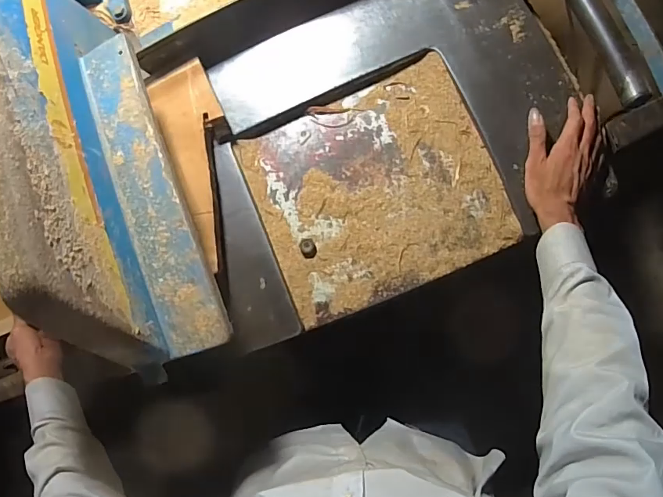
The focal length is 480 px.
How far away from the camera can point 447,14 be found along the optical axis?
582mm

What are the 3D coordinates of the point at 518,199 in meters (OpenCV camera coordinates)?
(0.240, -0.058, 0.577)

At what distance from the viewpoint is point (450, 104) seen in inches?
23.43

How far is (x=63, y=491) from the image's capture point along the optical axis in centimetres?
38.8

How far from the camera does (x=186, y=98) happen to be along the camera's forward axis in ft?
1.92

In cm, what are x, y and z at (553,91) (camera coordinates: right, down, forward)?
(30.4, -19.9, 56.6)

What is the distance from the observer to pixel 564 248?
489mm

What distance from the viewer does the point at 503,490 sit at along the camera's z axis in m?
0.61

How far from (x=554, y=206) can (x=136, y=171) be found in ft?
1.54

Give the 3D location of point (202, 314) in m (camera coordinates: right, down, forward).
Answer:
(-0.126, 0.066, 0.461)

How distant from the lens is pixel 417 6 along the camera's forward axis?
1.936 ft

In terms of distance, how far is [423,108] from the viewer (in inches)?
23.71

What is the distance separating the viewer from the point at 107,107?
478mm

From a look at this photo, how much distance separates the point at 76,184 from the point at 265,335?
0.996 feet

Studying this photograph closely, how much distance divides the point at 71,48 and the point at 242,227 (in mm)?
314
